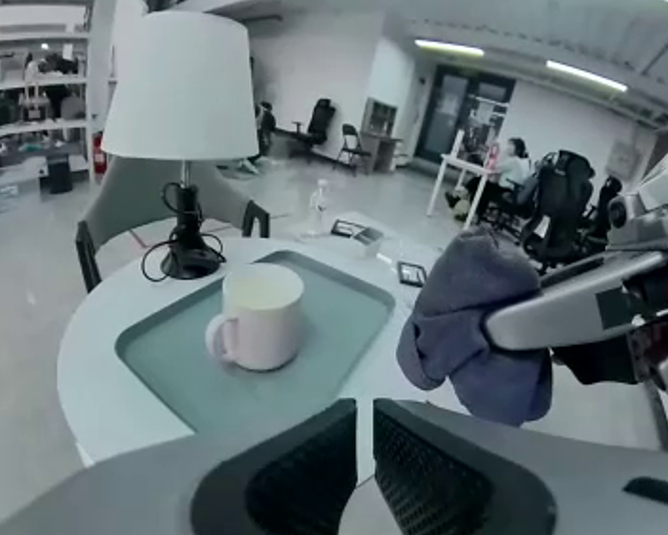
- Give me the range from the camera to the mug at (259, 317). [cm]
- 26.9cm
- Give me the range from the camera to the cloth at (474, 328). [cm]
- 14.6cm
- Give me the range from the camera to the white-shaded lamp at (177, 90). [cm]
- 26.6cm
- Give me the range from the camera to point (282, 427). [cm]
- 8.5cm
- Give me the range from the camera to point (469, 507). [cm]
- 5.6cm
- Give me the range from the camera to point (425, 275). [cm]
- 108.4cm
